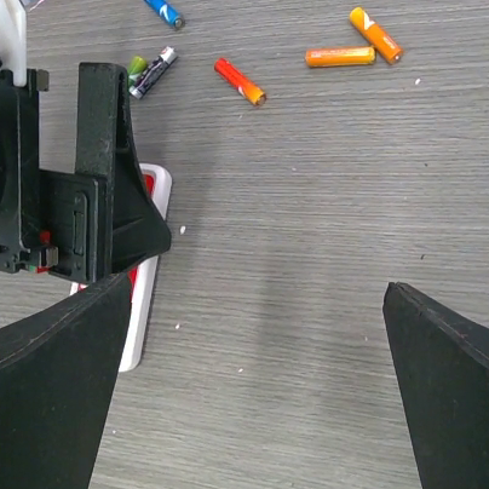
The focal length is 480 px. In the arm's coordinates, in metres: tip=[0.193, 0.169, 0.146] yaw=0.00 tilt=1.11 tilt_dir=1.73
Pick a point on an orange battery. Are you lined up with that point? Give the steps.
Orange battery: at (361, 19)
Where the gripper would land if lowered vertically: (331, 312)
Error right in the image ~ 0.025 m
Error up in the image ~ 0.178 m
Image right, in the arm's axes = (cos(yaw), sin(yaw)) = (cos(0.00), sin(0.00)) = (1.000, 0.000)
Image up, in the arm's axes = (-sin(yaw), cos(yaw)) = (0.000, 1.000)
Move = error right * image right + error up * image up = 0.025 * (1.000, 0.000) + 0.178 * (0.000, 1.000) = (0.025, 0.178) m
Target = tip + move = (0.193, 0.169) + (0.025, 0.178) = (0.218, 0.347) m
Length of the move = sqrt(0.025**2 + 0.178**2) = 0.180 m
Lined up (within 0.02 m)? 0.180 >= 0.02, so no
